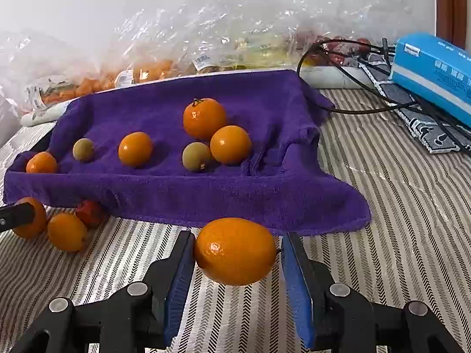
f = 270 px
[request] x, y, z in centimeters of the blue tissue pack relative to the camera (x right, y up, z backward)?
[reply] (20.3, 10.9, -21.5)
